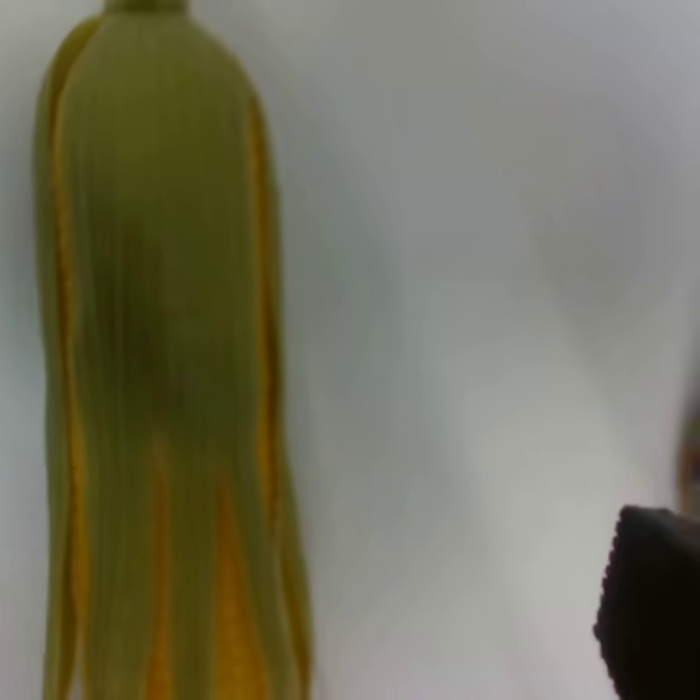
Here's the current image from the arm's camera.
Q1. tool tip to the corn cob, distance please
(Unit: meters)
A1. 0.076m.

